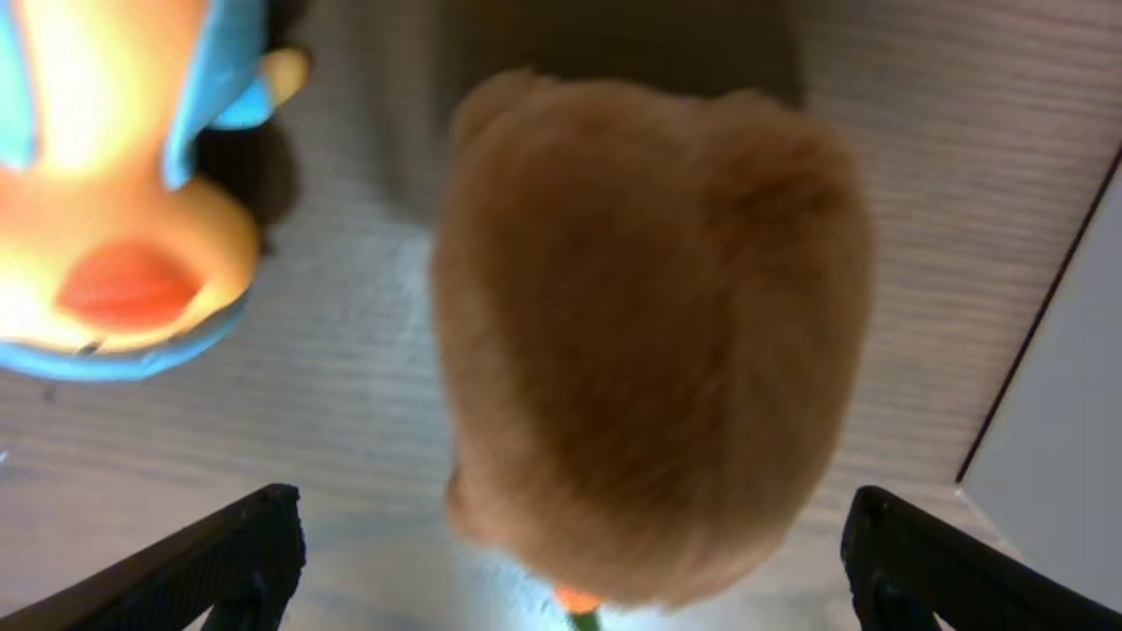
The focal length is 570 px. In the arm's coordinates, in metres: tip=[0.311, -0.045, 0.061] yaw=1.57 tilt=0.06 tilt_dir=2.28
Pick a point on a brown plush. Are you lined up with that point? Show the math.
Brown plush: at (653, 256)
Spot straight below the gripper: (559, 518)
Gap right in the image ≈ 0.011 m
Gap up in the image ≈ 0.048 m
Image right, in the arm's axes = (cos(yaw), sin(yaw)) = (cos(1.57), sin(1.57)) = (0.001, 1.000)
Image up, in the arm's axes = (-sin(yaw), cos(yaw)) = (-1.000, 0.001)
Move = gap right · image right + gap up · image up = 0.011 · (0.001, 1.000) + 0.048 · (-1.000, 0.001) = (-0.048, 0.011) m
New position = tip + move = (0.311, -0.045) + (-0.048, 0.011) = (0.263, -0.034) m
Distance to move = √((-0.048)² + 0.011²) = 0.049 m
Lined up (within 0.02 m)? 0.049 ≥ 0.02, so no
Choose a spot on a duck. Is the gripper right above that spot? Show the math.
Duck: at (130, 248)
Spot straight below the gripper: (559, 518)
Gap right in the image ≈ -0.079 m
Gap up in the image ≈ 0.039 m
Image right, in the arm's axes = (cos(yaw), sin(yaw)) = (cos(1.57), sin(1.57)) = (0.001, 1.000)
Image up, in the arm's axes = (-sin(yaw), cos(yaw)) = (-1.000, 0.001)
Move = gap right · image right + gap up · image up = -0.079 · (0.001, 1.000) + 0.039 · (-1.000, 0.001) = (-0.039, -0.079) m
New position = tip + move = (0.311, -0.045) + (-0.039, -0.079) = (0.272, -0.124) m
Distance to move = √((-0.039)² + (-0.079)²) = 0.088 m
Lined up (within 0.02 m)? 0.088 ≥ 0.02, so no
